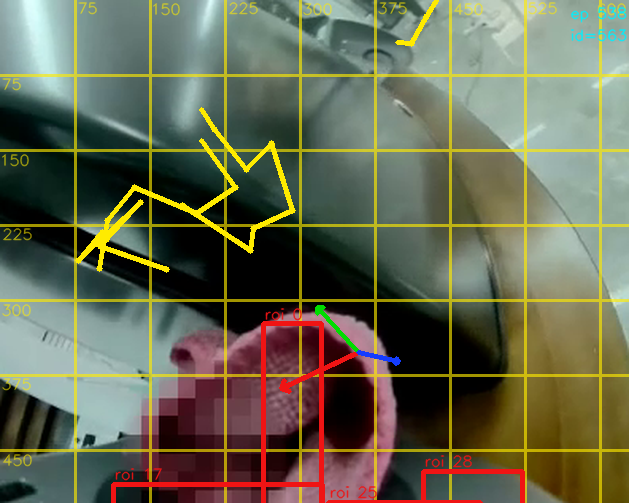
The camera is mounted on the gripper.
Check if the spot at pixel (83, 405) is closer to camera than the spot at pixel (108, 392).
yes
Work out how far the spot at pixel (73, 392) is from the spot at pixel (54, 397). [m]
0.087 m
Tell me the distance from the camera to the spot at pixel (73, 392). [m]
0.549 m
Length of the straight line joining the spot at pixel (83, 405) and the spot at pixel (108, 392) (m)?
0.158 m
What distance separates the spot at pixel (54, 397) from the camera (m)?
0.483 m
